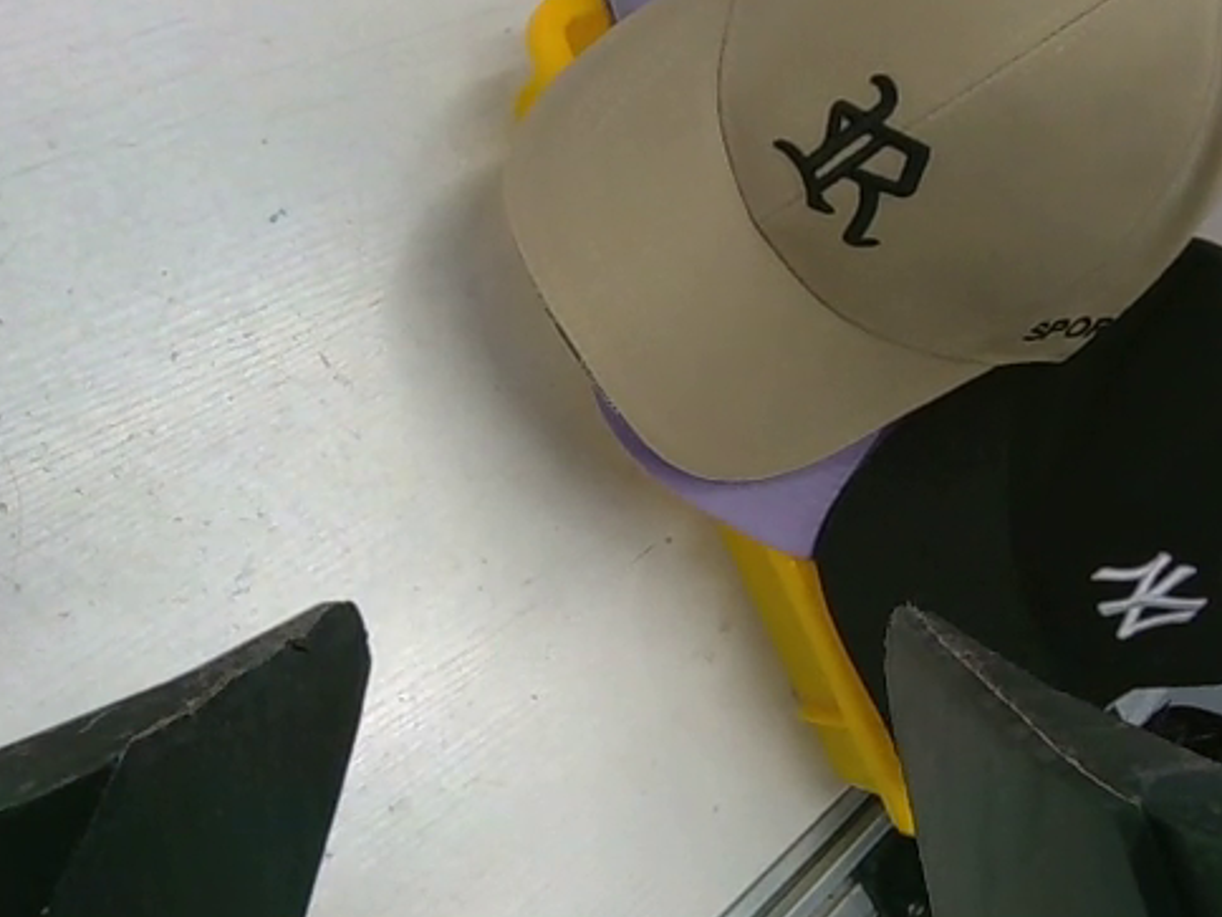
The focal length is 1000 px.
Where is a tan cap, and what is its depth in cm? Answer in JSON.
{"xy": [905, 137], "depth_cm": 28.3}
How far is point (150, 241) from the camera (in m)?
0.337
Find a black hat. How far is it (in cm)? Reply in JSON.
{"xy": [1185, 503], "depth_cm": 34.4}
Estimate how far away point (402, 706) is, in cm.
37.3
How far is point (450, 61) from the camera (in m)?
0.397
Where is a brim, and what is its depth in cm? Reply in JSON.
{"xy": [730, 370], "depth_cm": 33.3}
